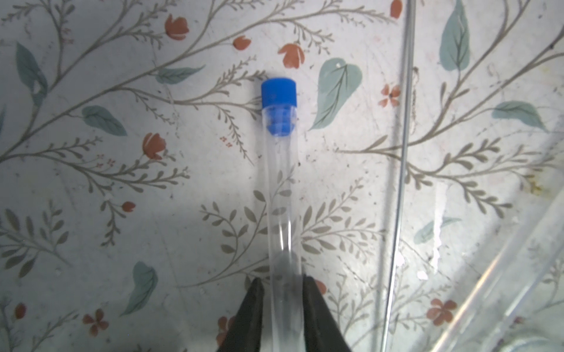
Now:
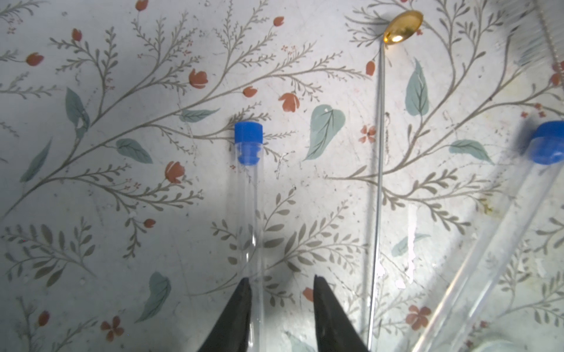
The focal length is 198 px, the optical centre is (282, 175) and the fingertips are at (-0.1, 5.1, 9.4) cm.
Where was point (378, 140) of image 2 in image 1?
[403, 103]
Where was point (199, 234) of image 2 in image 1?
[187, 219]
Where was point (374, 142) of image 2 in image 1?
[397, 105]
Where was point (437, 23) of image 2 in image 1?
out of view
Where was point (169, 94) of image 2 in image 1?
[141, 48]
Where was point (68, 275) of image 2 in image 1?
[41, 265]
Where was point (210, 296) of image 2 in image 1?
[202, 288]
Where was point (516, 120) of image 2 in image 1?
out of view
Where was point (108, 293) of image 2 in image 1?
[88, 284]
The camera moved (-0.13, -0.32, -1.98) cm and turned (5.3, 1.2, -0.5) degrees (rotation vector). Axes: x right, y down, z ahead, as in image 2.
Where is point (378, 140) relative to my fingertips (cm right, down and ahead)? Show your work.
Same point in image 1: (403, 103)
Lens distortion: small
Corrected for the turn = (403, 103) rotated by (-5.3, -1.2, 0.5) degrees = (395, 125)
Disparity in x = 395 - 378 = 17 px
Pixels from centre = 395 - 282 = 113 px
Depth = (focal length · move right - pixels from centre · move ahead) / disparity = (198 · (-0.13) - 113 · (-1.98)) / 17 = (-25.74 - (-223.74)) / 17 = 198 / 17 = 11.6 cm
Right of the camera = (x - centre x) · depth / focal length = (378 - 282) · 11.6 / 198 = 5.6 cm
Down from the camera = (y - centre y) · depth / focal length = (140 - 175) · 11.6 / 198 = -2.1 cm
From the fingertips = (right, down, depth) - fingertips = (5.6, -2.1, 11.6) - (-0.1, 5.1, 9.4) = (5.7, -7.2, 2.2) cm
Between the fingers? no
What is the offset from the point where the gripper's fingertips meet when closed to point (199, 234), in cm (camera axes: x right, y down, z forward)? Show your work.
Same point in image 1: (187, 219)
Lens distortion: small
Corrected for the turn = (187, 219) rotated by (-5.3, -1.2, 0.5) degrees = (179, 238)
Disparity in x = 179 - 199 = -20 px
Pixels from centre = 179 - 282 = -103 px
Depth = (focal length · move right - pixels from centre · move ahead) / disparity = (198 · (-0.13) - (-103) · (-1.98)) / (-20) = (-25.74 - 203.94) / (-20) = -229.68 / (-20) = 11.5 cm
Right of the camera ≈ -4.8 cm
Down from the camera ≈ 3.2 cm
From the fingertips = (right, down, depth) - fingertips = (-4.8, 3.2, 11.5) - (-0.1, 5.1, 9.4) = (-4.7, -1.9, 2.1) cm
Between the fingers? no
